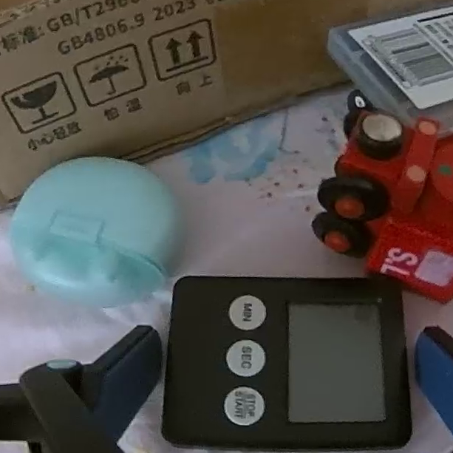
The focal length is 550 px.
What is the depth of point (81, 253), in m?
0.15
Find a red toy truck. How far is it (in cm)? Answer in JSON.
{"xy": [411, 201], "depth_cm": 13.6}
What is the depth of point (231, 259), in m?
0.17
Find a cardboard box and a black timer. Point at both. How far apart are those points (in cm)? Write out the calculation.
Cardboard box: pixel (137, 24), depth ≈ 14.8 cm
Black timer: pixel (272, 361), depth ≈ 14.6 cm
Difference in the image plane ≈ 10.2 cm
Depth difference = 14.8 - 14.6 = 0.2 cm
Straight-line distance = √(difference in the image plane² + depth difference²) = √(10.2² + 0.2²) = 10.2 cm
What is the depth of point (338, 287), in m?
0.16
